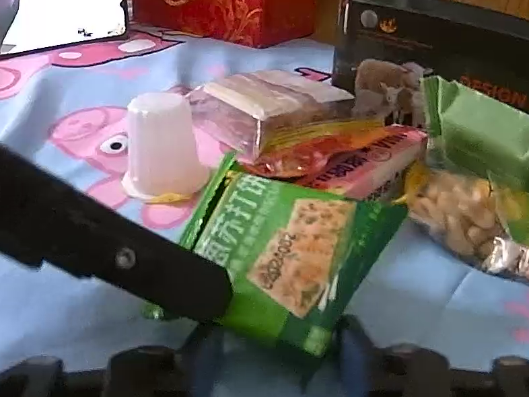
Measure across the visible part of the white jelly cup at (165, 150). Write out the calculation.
Real span ~ 5.5 cm
Edge pixels: (165, 91), (165, 203)
Apparent span = 203 - 91 = 112 px
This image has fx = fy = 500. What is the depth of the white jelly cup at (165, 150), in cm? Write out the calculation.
Distance = focal length * real span / apparent span = 500 * 5.5 / 112 = 24.6 cm
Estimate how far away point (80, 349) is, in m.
0.159
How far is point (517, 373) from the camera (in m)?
0.081
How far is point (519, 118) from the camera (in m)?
0.212
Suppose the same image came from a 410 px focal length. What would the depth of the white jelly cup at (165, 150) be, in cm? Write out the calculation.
Distance = focal length * real span / apparent span = 410 * 5.5 / 112 = 20.1 cm
